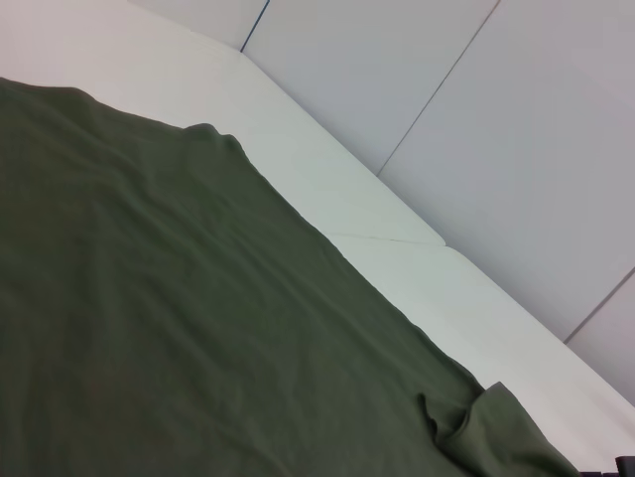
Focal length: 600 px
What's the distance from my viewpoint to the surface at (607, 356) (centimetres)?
~81.2 cm
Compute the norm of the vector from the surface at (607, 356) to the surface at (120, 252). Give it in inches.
~27.0 in
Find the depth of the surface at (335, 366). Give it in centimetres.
~41.5 cm
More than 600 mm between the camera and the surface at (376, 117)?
yes
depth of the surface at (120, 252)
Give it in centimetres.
~38.3 cm
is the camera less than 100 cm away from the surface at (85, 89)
yes
